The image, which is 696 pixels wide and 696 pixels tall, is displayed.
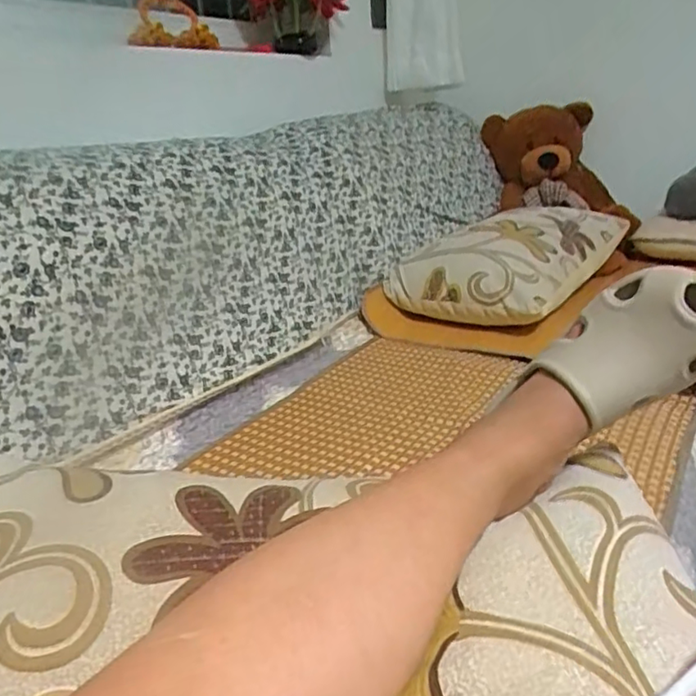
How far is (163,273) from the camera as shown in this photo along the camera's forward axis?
3.002 feet

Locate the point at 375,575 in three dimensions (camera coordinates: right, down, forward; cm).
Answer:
(1.9, 15.6, 42.4)

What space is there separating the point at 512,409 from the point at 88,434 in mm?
551

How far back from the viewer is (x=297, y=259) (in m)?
1.158

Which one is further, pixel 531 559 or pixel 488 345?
pixel 488 345

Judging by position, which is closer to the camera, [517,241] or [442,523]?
[442,523]

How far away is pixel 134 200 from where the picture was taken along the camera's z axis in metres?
0.927

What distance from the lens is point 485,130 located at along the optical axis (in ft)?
6.255

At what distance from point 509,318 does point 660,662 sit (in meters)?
0.842

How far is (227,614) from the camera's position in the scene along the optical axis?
380 millimetres

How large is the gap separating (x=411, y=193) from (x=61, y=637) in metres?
1.250

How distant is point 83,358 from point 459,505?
55.6 cm

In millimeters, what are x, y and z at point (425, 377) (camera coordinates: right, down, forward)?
(134, 50, 1067)

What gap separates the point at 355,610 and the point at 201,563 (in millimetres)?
141

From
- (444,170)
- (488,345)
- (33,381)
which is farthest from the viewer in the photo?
(444,170)

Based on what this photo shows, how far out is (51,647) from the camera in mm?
421

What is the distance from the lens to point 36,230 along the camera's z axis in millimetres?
791

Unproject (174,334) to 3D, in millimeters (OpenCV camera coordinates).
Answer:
(-260, -20, 920)

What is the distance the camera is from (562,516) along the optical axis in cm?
51.1

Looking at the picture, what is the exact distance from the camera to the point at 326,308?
1.211m

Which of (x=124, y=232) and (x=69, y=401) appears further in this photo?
(x=124, y=232)

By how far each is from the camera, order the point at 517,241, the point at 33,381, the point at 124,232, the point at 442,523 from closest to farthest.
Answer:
the point at 442,523 < the point at 33,381 < the point at 124,232 < the point at 517,241

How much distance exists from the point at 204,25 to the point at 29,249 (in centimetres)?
83.3
